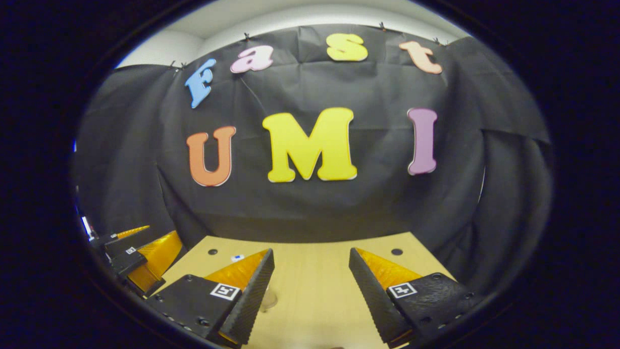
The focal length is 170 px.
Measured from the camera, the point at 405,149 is 54.9cm away.
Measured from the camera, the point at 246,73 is 60.7cm away.
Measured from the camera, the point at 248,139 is 63.9cm away.
